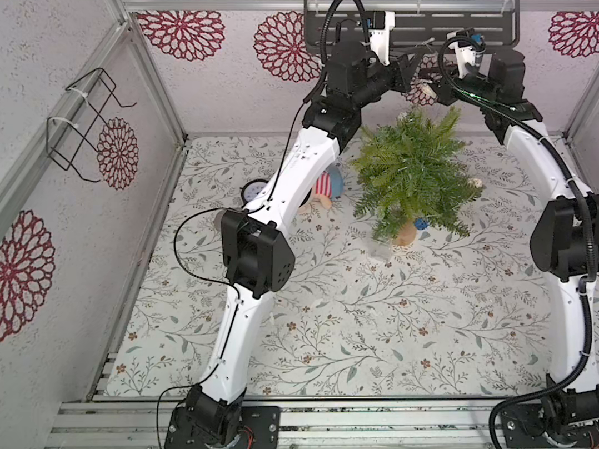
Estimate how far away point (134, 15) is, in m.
0.969
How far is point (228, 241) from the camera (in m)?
0.598
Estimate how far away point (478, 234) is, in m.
1.029
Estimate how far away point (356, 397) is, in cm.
79.7
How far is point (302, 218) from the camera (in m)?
1.053
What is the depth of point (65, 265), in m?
0.795
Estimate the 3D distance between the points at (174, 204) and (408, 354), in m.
0.699
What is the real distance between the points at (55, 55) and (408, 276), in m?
0.841
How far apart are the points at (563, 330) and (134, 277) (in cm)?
93.0
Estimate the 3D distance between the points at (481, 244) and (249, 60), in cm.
75.3
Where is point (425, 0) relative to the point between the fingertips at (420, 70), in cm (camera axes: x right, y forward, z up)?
1.5, 2.8, 16.5
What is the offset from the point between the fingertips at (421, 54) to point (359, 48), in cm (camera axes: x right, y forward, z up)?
-12.0, -14.0, -3.1
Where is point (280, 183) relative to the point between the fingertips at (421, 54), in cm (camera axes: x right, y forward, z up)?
-23.8, -19.2, -24.7
